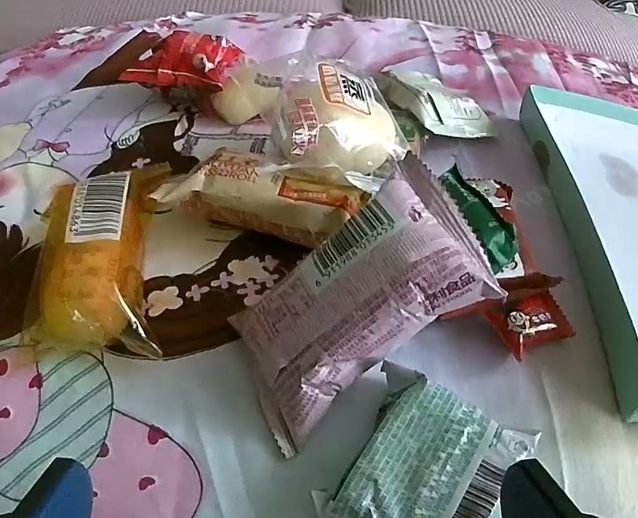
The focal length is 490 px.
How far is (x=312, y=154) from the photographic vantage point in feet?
0.679

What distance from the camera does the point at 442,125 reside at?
0.930 ft

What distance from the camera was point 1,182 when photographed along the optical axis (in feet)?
0.882

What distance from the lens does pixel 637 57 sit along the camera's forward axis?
466 mm

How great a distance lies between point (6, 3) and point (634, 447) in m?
0.952

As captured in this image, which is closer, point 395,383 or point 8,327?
point 395,383

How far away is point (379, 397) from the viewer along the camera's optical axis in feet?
0.620

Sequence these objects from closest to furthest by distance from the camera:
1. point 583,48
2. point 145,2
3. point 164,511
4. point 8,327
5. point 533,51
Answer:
point 164,511 → point 8,327 → point 533,51 → point 583,48 → point 145,2

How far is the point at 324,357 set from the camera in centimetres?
16.1

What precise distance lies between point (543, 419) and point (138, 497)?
0.167 metres

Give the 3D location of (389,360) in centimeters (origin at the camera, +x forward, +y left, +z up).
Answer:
(20.1, -3.0, -4.2)

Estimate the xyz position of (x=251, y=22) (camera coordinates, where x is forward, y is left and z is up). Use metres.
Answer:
(0.423, 0.061, 0.229)

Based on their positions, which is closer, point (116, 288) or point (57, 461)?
point (57, 461)

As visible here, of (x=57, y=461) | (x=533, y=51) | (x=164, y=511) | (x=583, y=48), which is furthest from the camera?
(x=583, y=48)

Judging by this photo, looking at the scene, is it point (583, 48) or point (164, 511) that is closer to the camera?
point (164, 511)

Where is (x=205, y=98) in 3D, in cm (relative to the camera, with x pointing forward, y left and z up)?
(32.7, 7.9, 11.7)

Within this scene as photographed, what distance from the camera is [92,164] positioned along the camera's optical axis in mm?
281

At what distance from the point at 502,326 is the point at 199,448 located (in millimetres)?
136

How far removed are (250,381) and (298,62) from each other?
153 mm

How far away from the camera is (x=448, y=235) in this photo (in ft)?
0.541

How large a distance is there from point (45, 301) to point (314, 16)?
15.28 inches

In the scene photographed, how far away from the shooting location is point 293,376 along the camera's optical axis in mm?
166

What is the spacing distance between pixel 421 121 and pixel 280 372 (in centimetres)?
18.3
